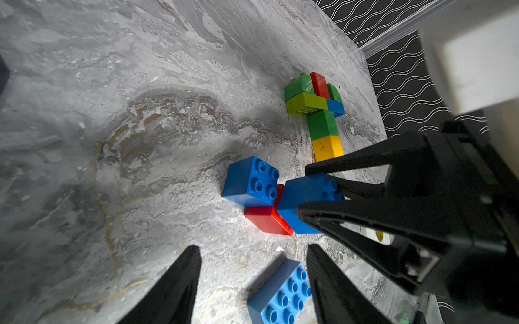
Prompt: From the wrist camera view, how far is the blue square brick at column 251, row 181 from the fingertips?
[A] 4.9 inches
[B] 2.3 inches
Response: [B] 2.3 inches

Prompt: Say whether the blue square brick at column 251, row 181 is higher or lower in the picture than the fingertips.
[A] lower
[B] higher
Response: [B] higher

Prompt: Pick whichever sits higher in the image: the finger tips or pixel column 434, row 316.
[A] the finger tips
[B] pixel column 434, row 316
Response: [A] the finger tips

